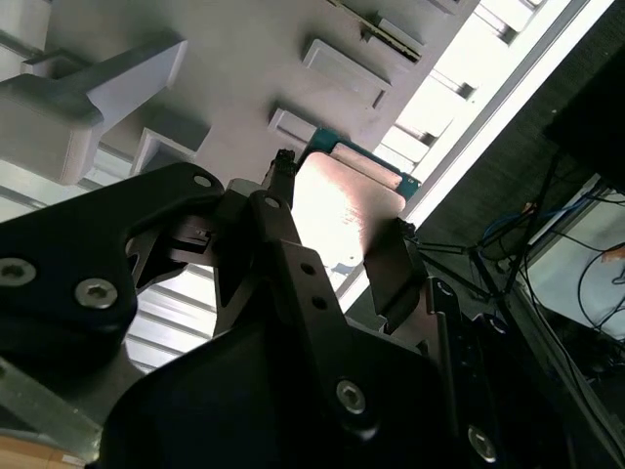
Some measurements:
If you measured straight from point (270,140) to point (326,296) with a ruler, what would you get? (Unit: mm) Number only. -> 210
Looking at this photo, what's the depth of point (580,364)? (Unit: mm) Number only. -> 1653
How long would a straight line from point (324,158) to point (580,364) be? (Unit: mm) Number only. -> 2000
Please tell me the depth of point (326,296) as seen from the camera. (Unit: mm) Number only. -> 81
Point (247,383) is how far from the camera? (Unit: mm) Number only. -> 66
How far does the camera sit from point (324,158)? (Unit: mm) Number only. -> 136
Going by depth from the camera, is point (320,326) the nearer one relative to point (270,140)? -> yes
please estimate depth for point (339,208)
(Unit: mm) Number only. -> 148
